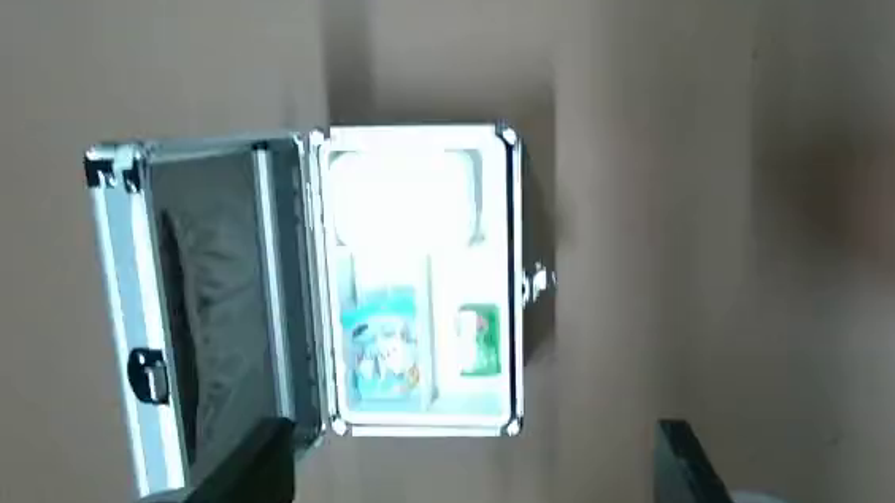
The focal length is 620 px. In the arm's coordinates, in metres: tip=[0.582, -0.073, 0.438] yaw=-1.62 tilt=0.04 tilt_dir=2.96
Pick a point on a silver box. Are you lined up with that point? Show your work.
Silver box: at (416, 276)
Spot straight below the gripper: (509, 221)
Offset right in the image ≈ -0.079 m
Offset up in the image ≈ -0.049 m
Image right, in the arm's axes = (cos(yaw), sin(yaw)) = (cos(-1.62), sin(-1.62)) = (-0.049, -0.999)
Image up, in the arm's axes = (-sin(yaw), cos(yaw)) = (0.999, -0.049)
Move = offset right · image right + offset up · image up = -0.079 · (-0.049, -0.999) + (-0.049) · (0.999, -0.049) = (-0.045, 0.081) m
Target = tip + move = (0.582, -0.073) + (-0.045, 0.081) = (0.537, 0.008) m
Length of the move = √((-0.045)² + 0.081²) = 0.093 m
Lined up (within 0.02 m)? 0.093 ≥ 0.02, so no
